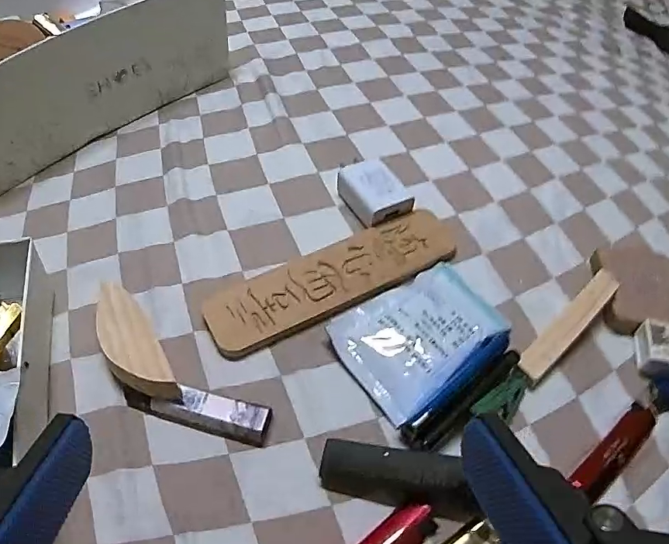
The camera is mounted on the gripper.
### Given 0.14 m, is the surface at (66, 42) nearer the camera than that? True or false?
false

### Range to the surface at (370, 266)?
~0.295 m

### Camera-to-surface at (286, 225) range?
~0.323 m

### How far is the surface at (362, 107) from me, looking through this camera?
~0.416 m

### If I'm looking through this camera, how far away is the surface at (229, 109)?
~0.409 m

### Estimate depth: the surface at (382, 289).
~0.290 m

